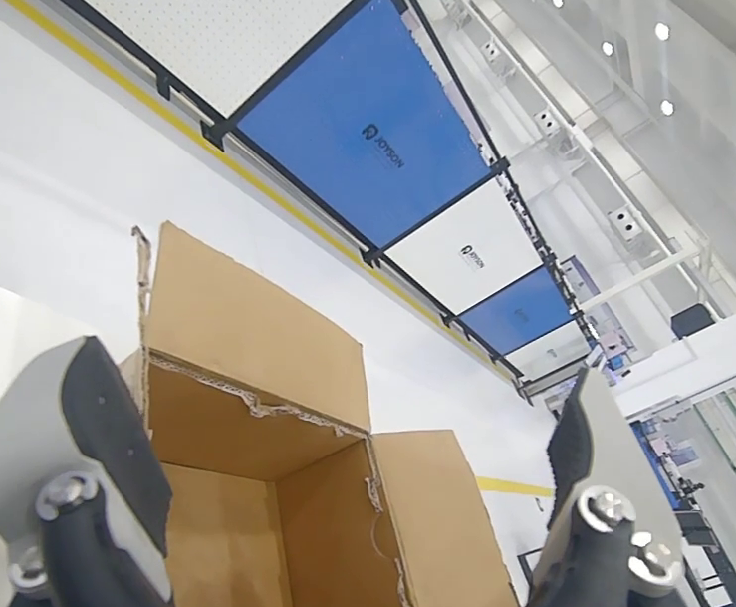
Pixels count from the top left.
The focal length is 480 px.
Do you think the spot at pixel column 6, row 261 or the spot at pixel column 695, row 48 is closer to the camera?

That's the spot at pixel column 6, row 261.

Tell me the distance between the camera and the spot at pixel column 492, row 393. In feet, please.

About 15.1 feet from the camera.

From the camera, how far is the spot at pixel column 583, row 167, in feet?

20.8 feet or so.

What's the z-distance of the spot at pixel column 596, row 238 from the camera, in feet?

Depth: 20.3 feet.

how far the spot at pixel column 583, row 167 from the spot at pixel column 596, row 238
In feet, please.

roughly 3.1 feet

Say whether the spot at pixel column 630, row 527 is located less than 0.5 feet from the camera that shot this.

yes

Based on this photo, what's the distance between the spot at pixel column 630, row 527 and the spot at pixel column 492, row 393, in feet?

15.6 feet

